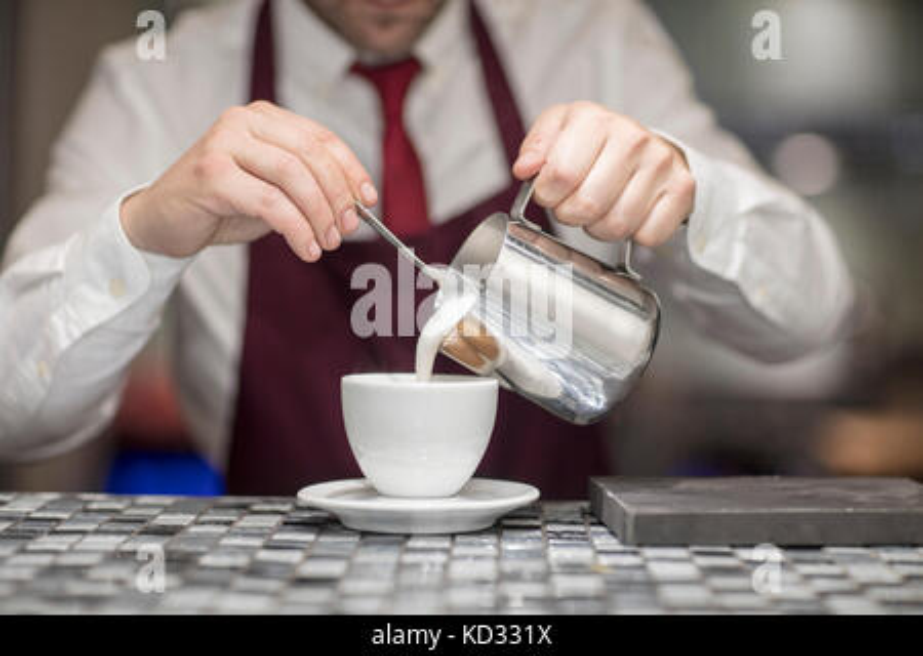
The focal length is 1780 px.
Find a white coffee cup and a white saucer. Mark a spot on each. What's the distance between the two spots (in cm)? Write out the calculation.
White coffee cup: pixel (419, 429), depth: about 101.5 cm
White saucer: pixel (419, 511), depth: about 99.4 cm
Offset in the image plane: about 4.5 cm
Depth offset = 101.5 - 99.4 = 2.1 cm
Total distance = sqrt(offset in the image plane^2 + depth offset^2) = sqrt(4.5^2 + 2.1^2) = 5.0 cm
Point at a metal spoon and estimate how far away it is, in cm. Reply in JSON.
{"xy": [398, 242], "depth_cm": 104.7}
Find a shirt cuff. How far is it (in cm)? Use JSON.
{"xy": [115, 275], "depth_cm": 126.4}
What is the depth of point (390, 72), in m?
1.54
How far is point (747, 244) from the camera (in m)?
1.35
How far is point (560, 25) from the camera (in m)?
1.65
